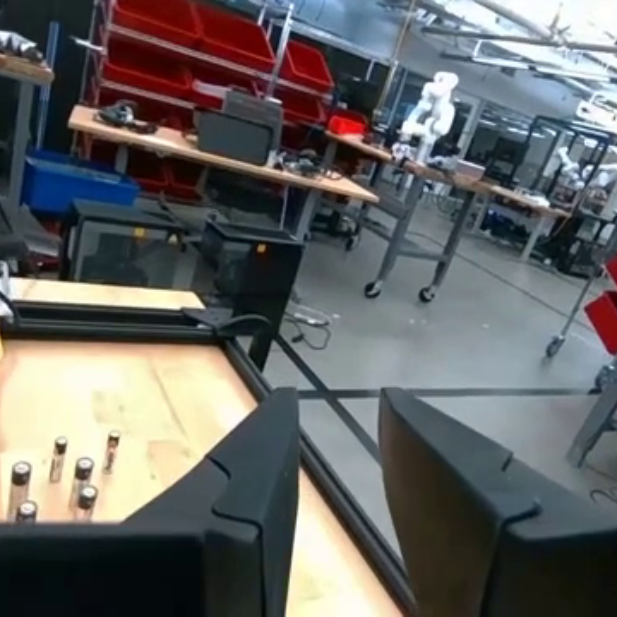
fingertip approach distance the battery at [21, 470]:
26.1 cm
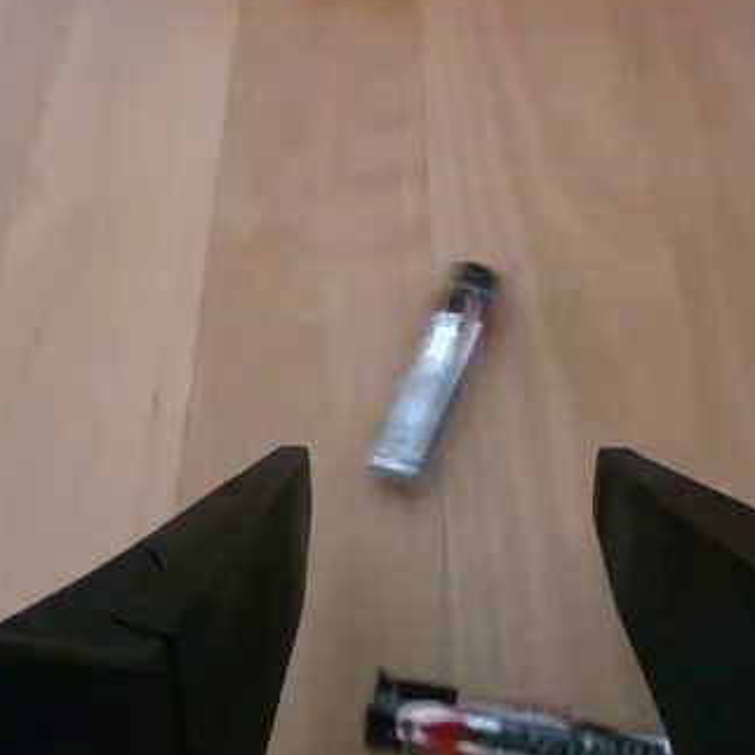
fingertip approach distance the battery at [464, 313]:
4.6 cm
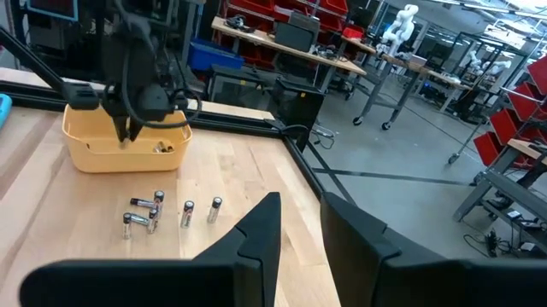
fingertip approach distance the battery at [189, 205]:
26.2 cm
